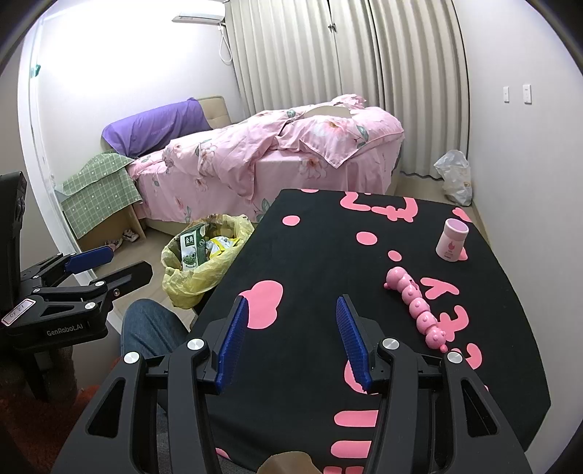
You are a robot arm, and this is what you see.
> Camera distance of point (284, 263)? [metres]
0.38 meters
> i need the depth for point (368, 356)
[metres]
0.07 meters
> point (454, 151) vs point (289, 416), which is further away
point (454, 151)
> Okay, point (434, 165) versus point (300, 55): which one's closer to the camera?
point (434, 165)
> How far does the camera sit from point (298, 155)? [metres]
0.71 meters
> How long would a straight line from point (284, 263) to point (454, 151) be? [metres]
1.90 meters
